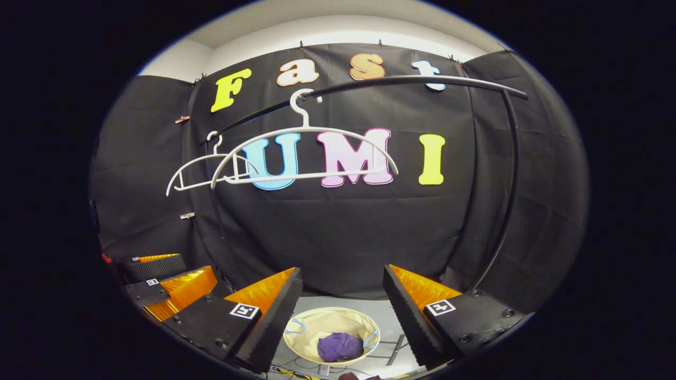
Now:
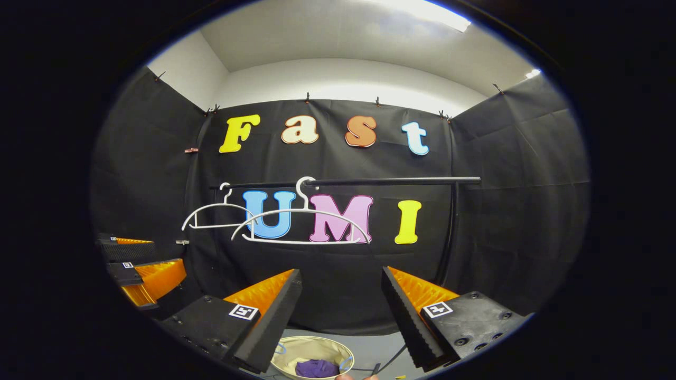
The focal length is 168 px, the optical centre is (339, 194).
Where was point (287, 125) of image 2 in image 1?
[282, 71]
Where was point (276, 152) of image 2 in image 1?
[273, 98]
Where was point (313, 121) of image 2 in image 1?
[311, 62]
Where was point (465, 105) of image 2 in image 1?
[474, 54]
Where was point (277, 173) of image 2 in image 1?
[277, 118]
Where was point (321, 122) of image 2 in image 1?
[320, 63]
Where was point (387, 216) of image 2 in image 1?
[408, 153]
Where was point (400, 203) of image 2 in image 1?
[422, 137]
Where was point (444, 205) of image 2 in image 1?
[469, 143]
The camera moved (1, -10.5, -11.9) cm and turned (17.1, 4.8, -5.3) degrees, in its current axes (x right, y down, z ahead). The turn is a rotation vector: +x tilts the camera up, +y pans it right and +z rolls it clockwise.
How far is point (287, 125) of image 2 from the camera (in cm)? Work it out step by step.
In image 1: (282, 71)
Lens distortion: too large to triangulate
Depth ≈ 97.6 cm
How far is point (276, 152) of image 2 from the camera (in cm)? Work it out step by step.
In image 1: (273, 98)
Lens distortion: too large to triangulate
Depth ≈ 94.6 cm
